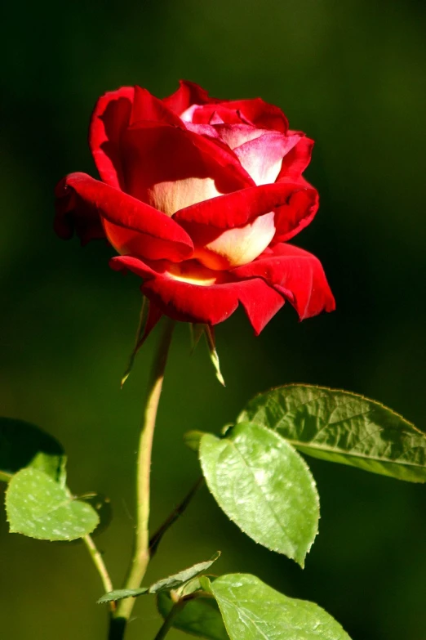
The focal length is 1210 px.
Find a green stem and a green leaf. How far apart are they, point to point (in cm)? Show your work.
Green stem: at (144, 480), depth ≈ 38.3 cm
Green leaf: at (262, 488), depth ≈ 37.3 cm
Offset across the image ≈ 3.7 cm
Depth offset = 38.3 − 37.3 = 1.0 cm
Distance = √(offset across the image² + depth offset²) = √(3.7² + 1.0²) = 3.8 cm
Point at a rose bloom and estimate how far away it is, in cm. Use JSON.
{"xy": [199, 204], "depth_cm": 36.6}
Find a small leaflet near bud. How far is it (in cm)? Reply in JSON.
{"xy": [142, 332], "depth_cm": 38.0}
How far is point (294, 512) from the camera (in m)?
0.371
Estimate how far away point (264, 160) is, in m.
0.383
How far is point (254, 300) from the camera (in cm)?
37.1
